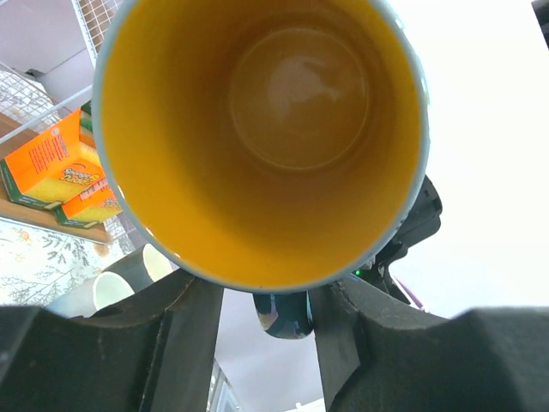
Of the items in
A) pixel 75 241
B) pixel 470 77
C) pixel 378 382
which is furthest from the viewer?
pixel 470 77

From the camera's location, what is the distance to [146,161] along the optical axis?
0.093 meters

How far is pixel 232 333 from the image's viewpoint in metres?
0.804

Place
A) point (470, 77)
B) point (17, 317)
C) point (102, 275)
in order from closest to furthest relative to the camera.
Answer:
point (17, 317)
point (102, 275)
point (470, 77)

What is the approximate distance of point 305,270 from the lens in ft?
0.281

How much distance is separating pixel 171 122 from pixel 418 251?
2.446 ft

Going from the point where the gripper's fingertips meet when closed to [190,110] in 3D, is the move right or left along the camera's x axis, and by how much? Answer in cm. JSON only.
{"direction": "left", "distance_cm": 2.5}

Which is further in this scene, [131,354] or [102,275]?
[102,275]

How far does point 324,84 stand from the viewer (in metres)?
0.133

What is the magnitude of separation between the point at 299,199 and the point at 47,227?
1.671ft

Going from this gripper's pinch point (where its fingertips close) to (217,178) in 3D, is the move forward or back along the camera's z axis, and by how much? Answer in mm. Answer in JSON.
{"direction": "back", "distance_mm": 30}

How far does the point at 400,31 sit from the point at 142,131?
0.222ft

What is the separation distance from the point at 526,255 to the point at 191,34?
2.905ft

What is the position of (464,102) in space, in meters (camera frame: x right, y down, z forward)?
(0.413, -0.223, 0.698)

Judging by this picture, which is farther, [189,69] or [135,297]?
[189,69]

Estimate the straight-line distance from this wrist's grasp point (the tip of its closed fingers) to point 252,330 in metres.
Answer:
0.707

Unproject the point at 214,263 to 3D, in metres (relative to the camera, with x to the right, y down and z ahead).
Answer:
(-0.014, 0.014, 0.088)

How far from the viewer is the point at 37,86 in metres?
0.669

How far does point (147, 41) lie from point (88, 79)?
2.487 feet

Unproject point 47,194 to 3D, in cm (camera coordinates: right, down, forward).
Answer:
(-31.0, -2.1, 46.9)

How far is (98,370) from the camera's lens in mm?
46

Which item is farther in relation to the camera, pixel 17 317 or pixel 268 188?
pixel 268 188

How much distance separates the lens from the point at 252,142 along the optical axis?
0.467ft

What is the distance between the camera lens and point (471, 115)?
27.58 inches

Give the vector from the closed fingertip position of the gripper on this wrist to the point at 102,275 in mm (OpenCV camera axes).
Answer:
(-213, 67, 284)

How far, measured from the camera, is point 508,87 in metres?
0.689

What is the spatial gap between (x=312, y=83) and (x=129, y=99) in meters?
0.075
